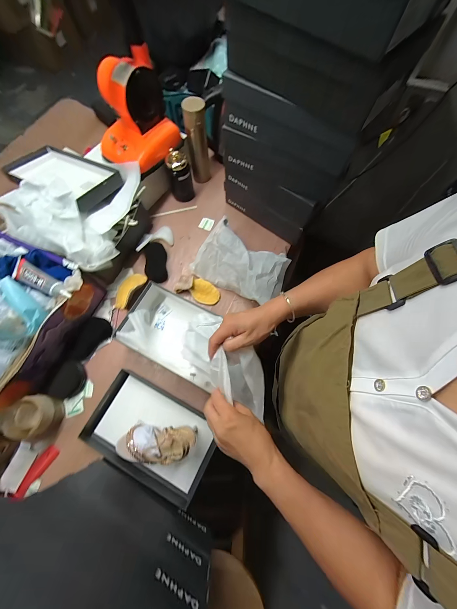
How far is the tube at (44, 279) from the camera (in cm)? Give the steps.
Edge pixels: (14, 267), (71, 295)
Actual size across the line of sight ≈ 15.1 cm
Size in the image = √((71 - 14)² + (295 - 267)²) = 64 px
Focal length ≈ 230 px
Depth = focal length · actual size / size in the image = 230 · 15.1 / 64 = 54.3 cm
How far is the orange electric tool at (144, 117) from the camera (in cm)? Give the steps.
Edge pixels: (107, 56), (151, 170)
Actual size across the line of sight ≈ 34.0 cm
Size in the image = √((151 - 107)² + (170 - 56)²) = 122 px
Depth = focal length · actual size / size in the image = 230 · 34.0 / 122 = 64.1 cm
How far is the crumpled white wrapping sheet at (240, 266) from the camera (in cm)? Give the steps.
Edge pixels: (203, 242), (281, 290)
Actual size across the line of sight ≈ 27.0 cm
Size in the image = √((281 - 203)² + (290 - 242)²) = 92 px
Depth = focal length · actual size / size in the image = 230 · 27.0 / 92 = 67.5 cm
